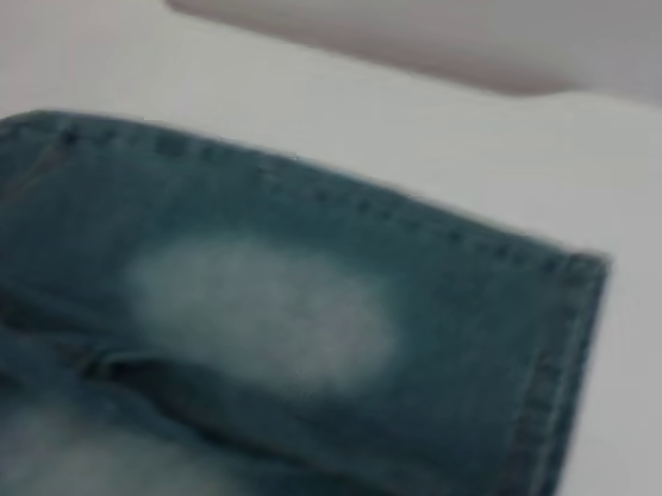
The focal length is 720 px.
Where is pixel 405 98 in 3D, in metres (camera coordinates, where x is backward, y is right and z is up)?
(-0.509, 0.052, 0.106)

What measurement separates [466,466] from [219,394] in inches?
5.05

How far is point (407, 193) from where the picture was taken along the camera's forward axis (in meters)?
0.451

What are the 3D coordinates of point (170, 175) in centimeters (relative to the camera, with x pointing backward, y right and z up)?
(-49.6, -10.9, 5.0)

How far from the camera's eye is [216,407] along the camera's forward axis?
368 millimetres

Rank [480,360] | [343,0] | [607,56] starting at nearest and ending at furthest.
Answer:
[480,360]
[607,56]
[343,0]

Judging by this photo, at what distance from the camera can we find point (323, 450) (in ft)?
1.147

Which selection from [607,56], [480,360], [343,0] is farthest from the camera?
[343,0]

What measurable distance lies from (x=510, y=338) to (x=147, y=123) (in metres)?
0.308

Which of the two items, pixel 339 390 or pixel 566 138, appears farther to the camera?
pixel 566 138

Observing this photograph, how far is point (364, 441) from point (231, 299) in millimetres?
121

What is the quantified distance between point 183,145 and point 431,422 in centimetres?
27.1

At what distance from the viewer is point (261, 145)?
1.645ft

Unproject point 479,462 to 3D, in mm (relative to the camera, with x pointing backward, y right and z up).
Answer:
(-336, 69, -100)

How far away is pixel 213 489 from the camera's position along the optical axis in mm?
353

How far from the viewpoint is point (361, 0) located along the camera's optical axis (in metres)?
0.530

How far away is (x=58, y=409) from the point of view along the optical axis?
15.48 inches

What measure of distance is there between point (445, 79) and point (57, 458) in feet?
1.202

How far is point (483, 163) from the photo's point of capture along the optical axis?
456 millimetres

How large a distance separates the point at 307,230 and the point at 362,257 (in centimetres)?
4.2

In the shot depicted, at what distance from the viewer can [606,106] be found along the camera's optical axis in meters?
0.470

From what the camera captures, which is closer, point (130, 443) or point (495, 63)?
point (130, 443)

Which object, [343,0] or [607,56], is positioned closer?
[607,56]
